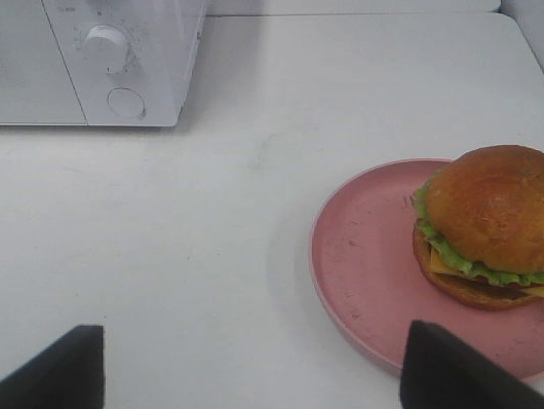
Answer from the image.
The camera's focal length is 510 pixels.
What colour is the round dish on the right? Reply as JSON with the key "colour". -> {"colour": "pink"}
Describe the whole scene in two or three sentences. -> A burger with lettuce and cheese sits on a round pink plate on the right side of a pale surface. A grey, appliance-like object with a knob stands at the upper left. Two dark gripper fingers show at the bottom edge.
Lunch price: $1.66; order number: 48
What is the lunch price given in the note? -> $1.66
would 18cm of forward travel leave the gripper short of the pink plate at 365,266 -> yes
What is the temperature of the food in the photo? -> Can't tell from the photo.
